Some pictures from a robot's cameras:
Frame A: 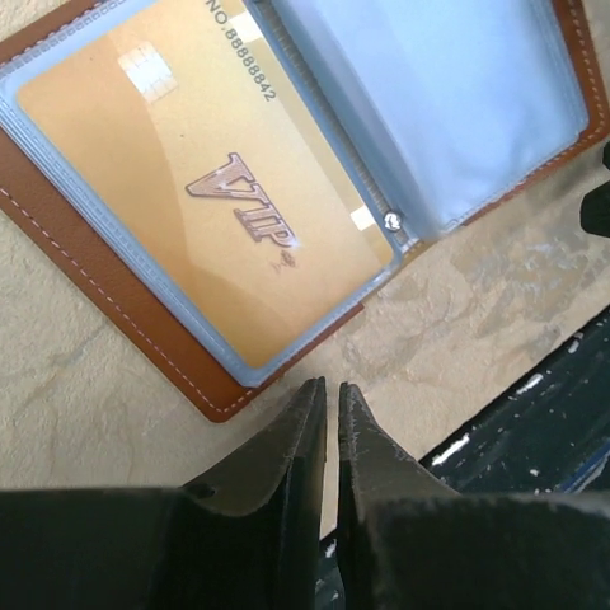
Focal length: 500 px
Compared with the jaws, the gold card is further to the left in the image.
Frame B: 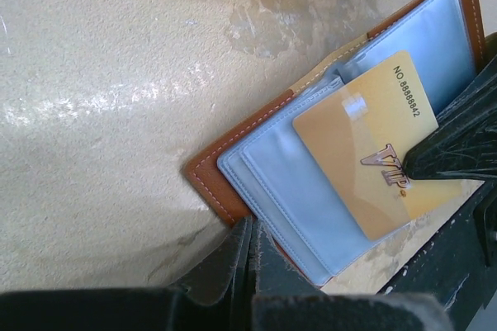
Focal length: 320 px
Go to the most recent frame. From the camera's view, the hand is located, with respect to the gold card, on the left.
